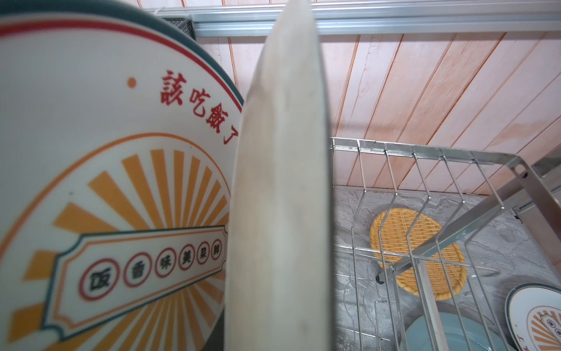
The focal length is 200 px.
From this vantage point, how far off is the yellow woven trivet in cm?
45.2

